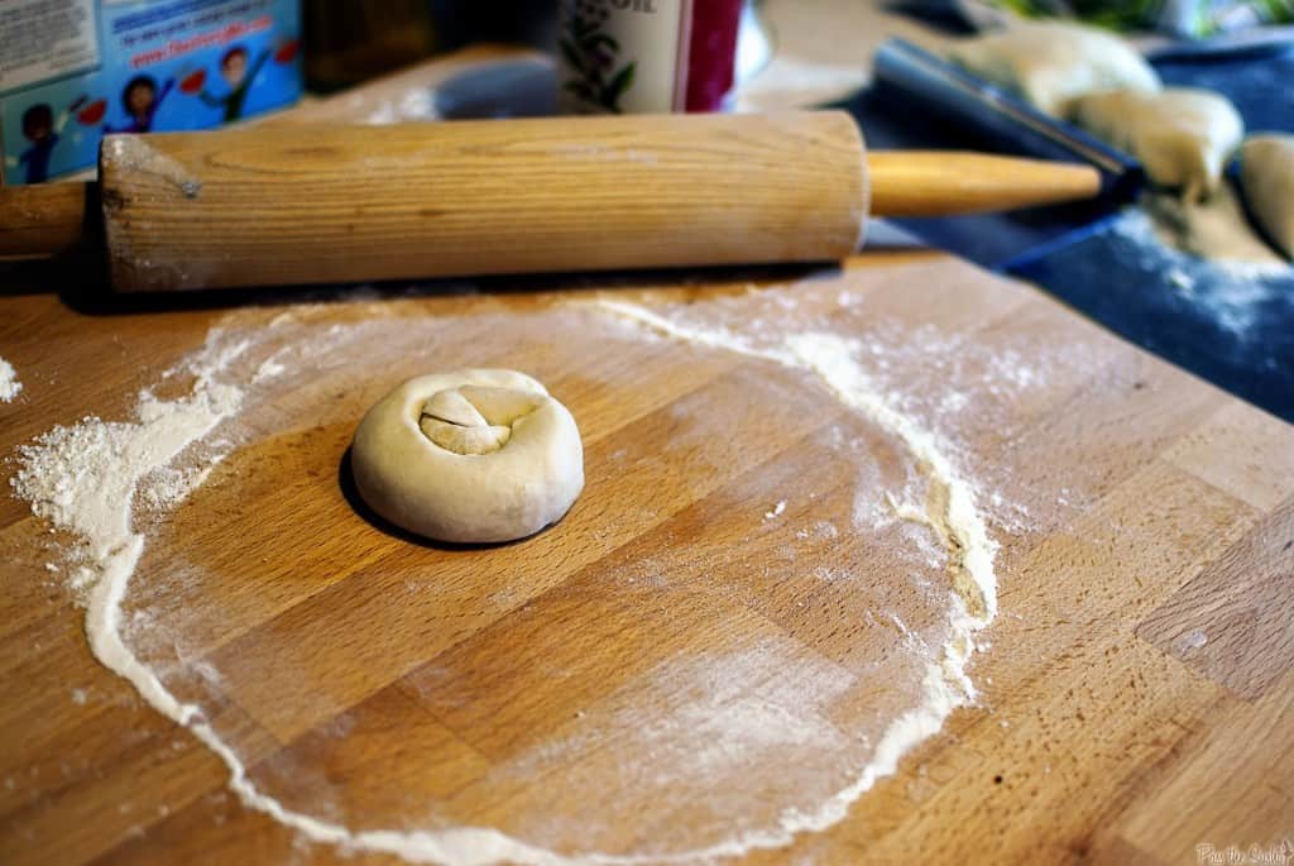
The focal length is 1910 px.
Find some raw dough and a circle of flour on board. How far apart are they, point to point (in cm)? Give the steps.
Raw dough: pixel (470, 455), depth ≈ 59.3 cm
Circle of flour on board: pixel (698, 689), depth ≈ 55.6 cm
Gap in the image plane ≈ 9.7 cm
Depth gap = 59.3 − 55.6 = 3.7 cm
Total distance = √(gap in the image plane² + depth gap²) = √(9.7² + 3.7²) = 10.4 cm
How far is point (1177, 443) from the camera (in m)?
0.668
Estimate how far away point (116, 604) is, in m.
0.559
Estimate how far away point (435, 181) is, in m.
0.678
